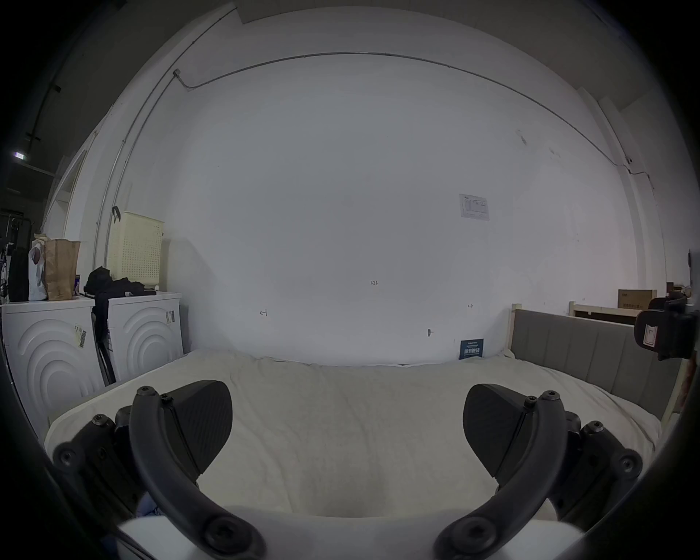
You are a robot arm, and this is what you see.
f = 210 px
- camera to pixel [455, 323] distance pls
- The depth is 114.0 cm.
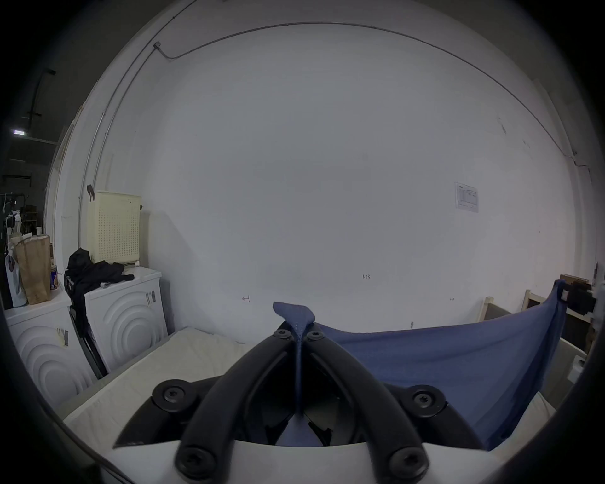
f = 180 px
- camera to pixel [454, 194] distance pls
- The depth is 79.9 cm.
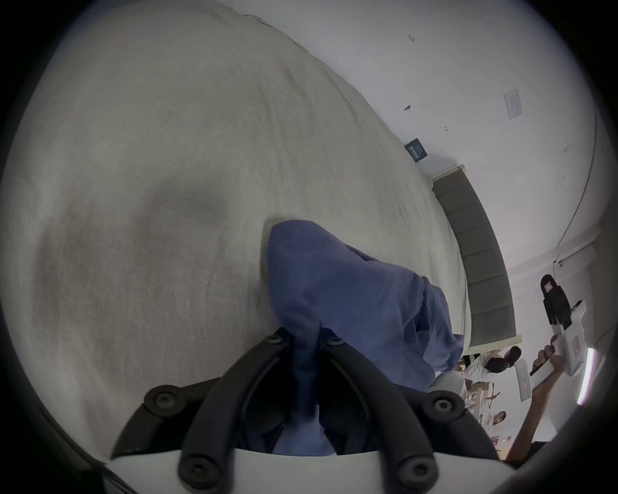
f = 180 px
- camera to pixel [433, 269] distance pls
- The depth is 40.4 cm.
